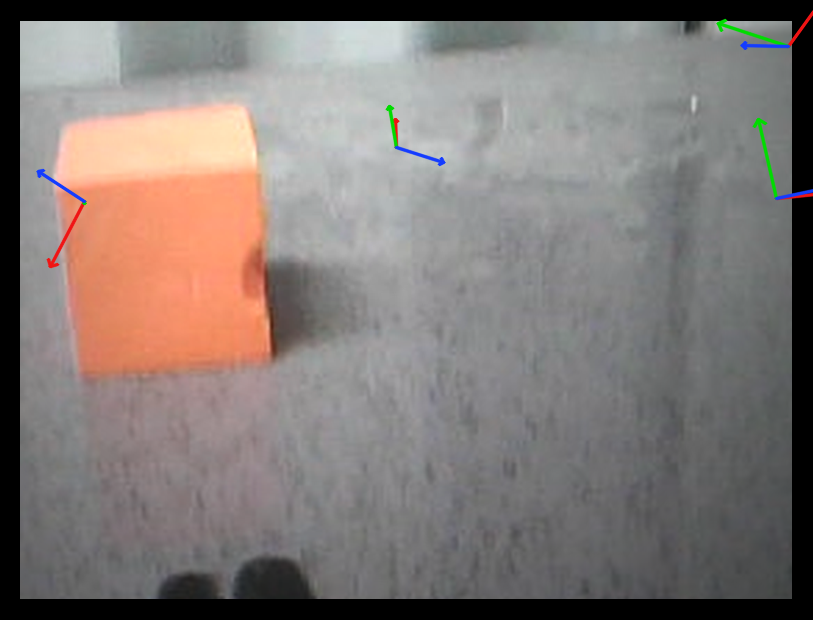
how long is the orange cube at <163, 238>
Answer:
A ruler laid along the orange cube at <163, 238> would read about 3.3 in.
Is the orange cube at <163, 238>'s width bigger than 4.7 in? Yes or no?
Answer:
no
